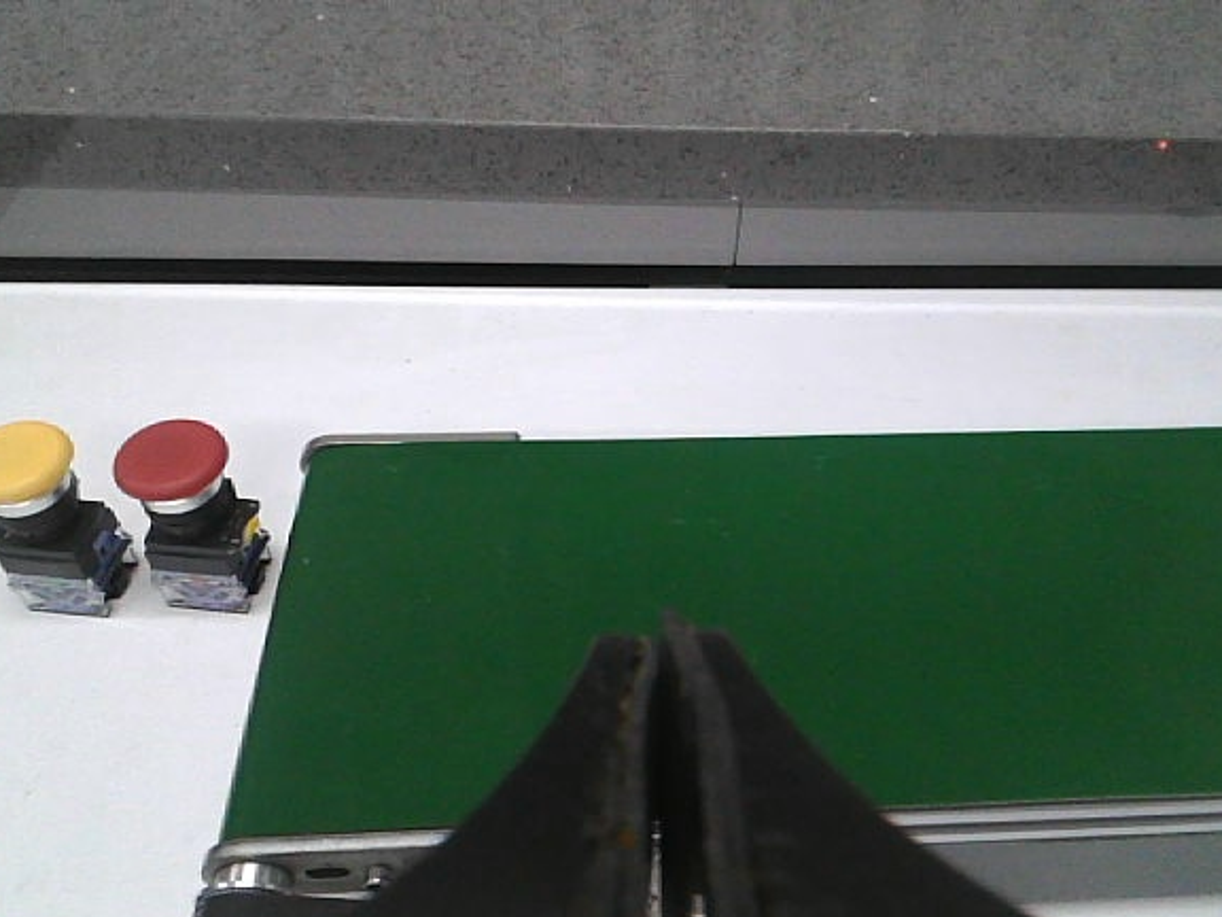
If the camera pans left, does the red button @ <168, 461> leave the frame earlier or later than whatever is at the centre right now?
Later.

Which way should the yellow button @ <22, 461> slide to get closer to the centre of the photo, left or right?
Right.

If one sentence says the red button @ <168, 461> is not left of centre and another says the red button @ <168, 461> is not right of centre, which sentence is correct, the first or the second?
The second.

